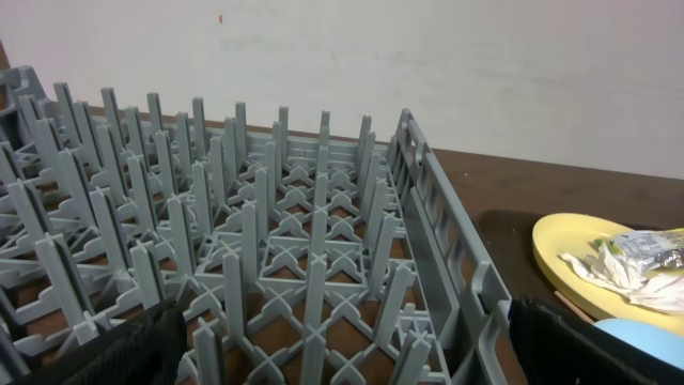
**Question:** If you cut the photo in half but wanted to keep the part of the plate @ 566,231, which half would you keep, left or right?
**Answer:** right

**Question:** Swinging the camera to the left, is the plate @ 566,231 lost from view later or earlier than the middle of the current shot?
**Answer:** earlier

